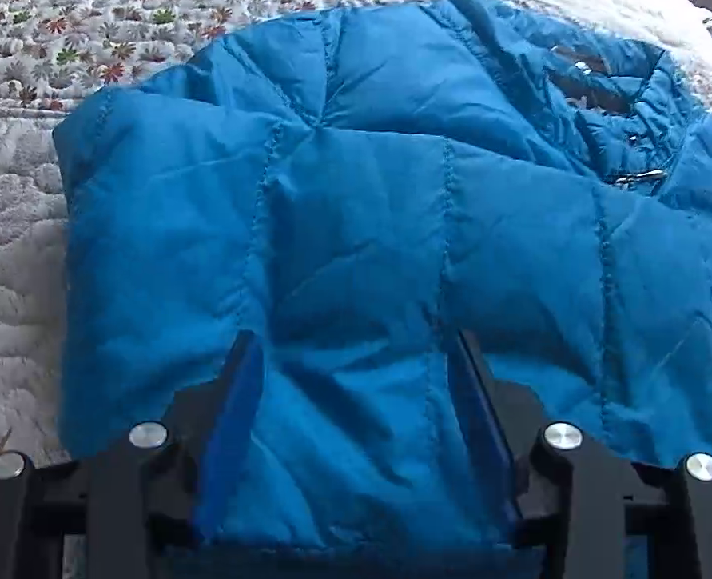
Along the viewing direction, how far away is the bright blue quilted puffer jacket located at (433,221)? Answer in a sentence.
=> From the lens, the bright blue quilted puffer jacket located at (433,221) is about 6.5 in away.
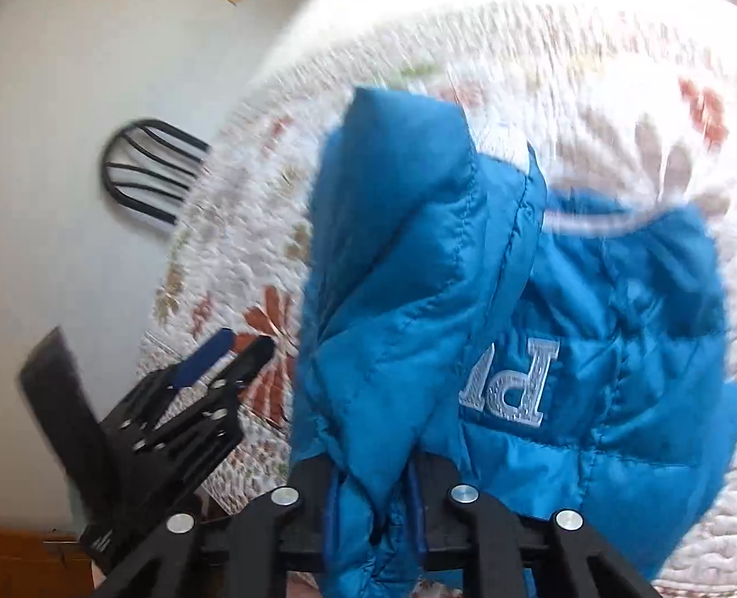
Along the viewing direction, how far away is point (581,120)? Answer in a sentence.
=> From the lens, point (581,120) is about 9.4 in away.
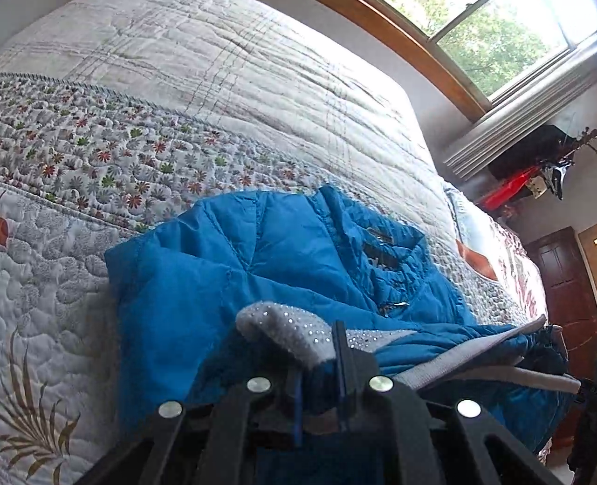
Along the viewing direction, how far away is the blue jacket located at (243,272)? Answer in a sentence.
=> From the lens, the blue jacket located at (243,272) is about 8.0 in away.
